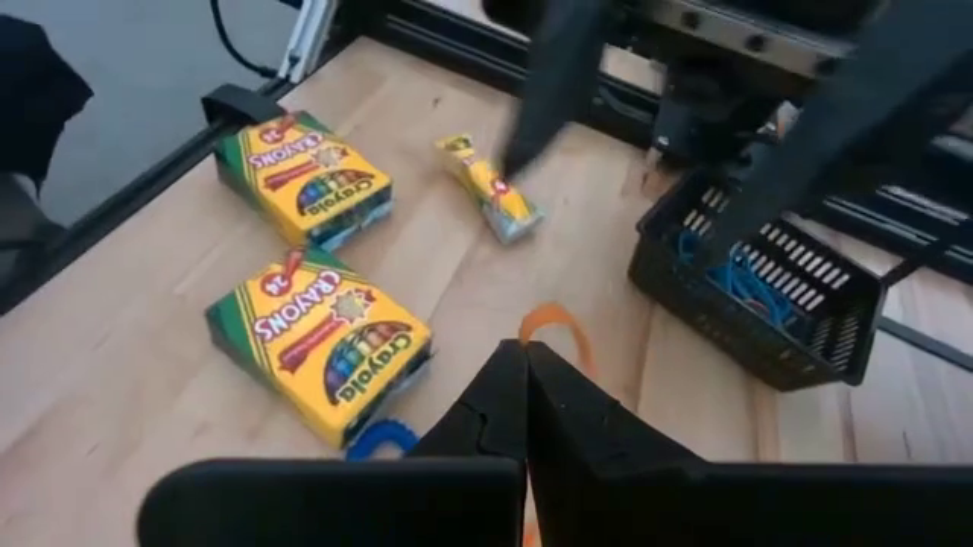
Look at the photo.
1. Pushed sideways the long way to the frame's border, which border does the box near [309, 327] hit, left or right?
Right.
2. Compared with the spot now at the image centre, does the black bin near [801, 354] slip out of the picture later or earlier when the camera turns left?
Earlier.
